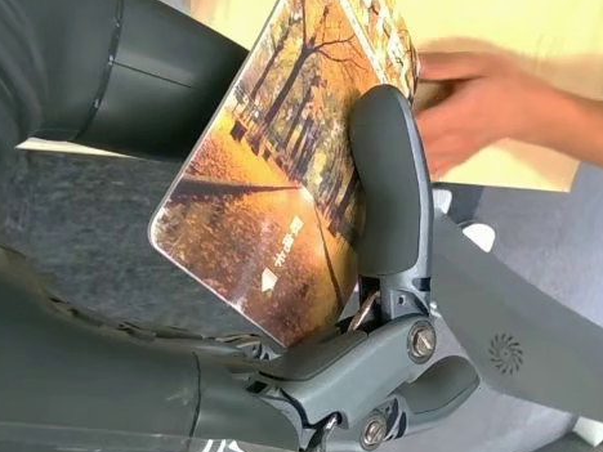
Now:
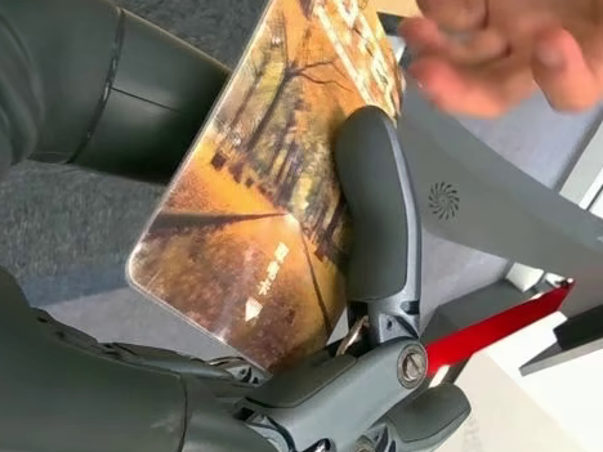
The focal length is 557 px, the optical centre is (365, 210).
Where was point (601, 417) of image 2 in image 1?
out of view
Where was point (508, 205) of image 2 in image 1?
[575, 357]
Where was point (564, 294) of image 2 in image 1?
out of view
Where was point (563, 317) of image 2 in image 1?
out of view
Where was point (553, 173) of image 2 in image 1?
out of view
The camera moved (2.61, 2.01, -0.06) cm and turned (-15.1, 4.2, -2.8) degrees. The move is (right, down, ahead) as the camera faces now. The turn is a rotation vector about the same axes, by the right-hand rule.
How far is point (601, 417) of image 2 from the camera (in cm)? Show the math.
In image 1: out of view, so can't triangulate
Depth ≈ 272.1 cm
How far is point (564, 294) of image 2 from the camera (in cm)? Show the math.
In image 1: out of view, so can't triangulate
Depth ≈ 111.4 cm
